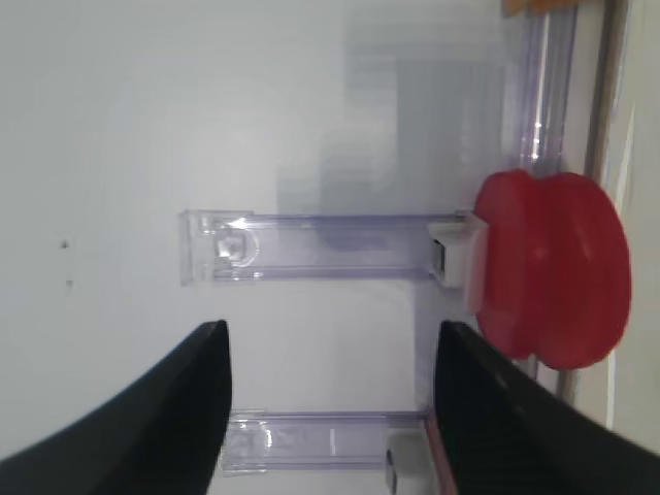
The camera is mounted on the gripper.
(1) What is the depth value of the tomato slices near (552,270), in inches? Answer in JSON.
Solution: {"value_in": 7}
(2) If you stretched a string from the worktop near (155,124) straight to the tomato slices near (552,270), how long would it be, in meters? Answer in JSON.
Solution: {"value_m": 0.19}
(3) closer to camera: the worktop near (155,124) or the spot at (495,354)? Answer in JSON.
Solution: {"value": "spot at (495,354)"}
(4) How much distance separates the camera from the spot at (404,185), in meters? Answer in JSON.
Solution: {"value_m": 0.26}
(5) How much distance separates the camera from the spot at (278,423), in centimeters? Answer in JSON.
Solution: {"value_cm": 28}
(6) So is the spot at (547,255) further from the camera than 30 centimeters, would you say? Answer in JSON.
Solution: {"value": false}
